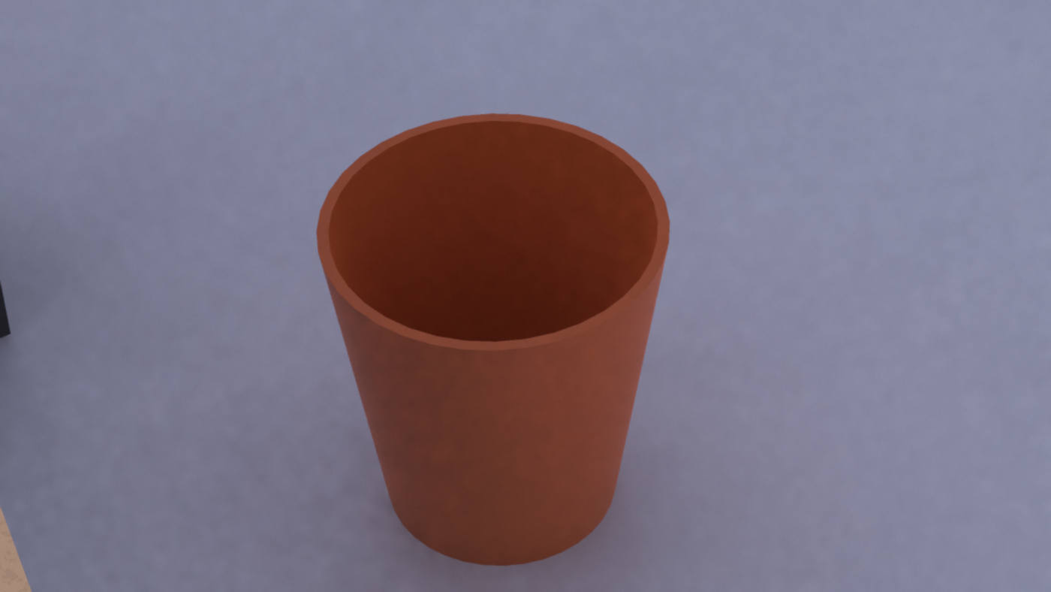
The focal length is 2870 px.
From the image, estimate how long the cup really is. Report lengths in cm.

11.6cm

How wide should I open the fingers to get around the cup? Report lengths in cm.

8.1cm

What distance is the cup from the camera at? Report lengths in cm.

77.4cm

